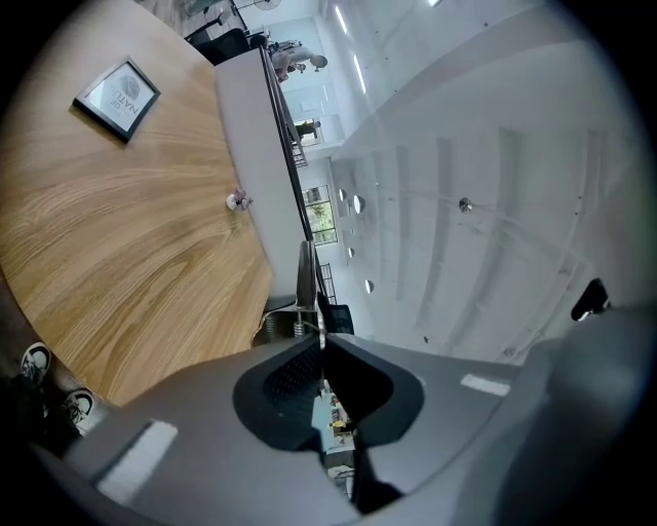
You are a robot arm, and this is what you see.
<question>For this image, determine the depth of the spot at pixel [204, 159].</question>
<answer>That's 39.3 centimetres.</answer>
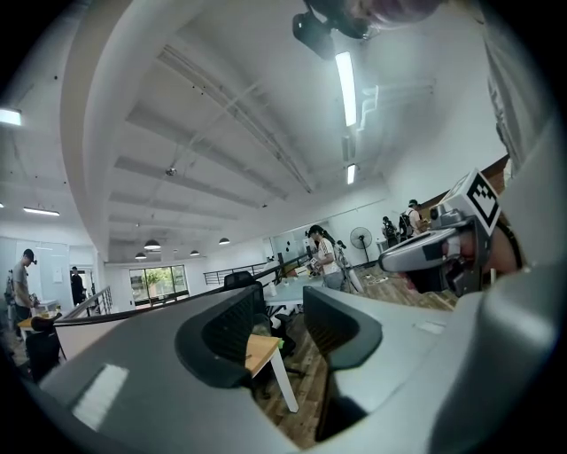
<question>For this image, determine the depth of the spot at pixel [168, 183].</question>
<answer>That's 301.0 centimetres.</answer>
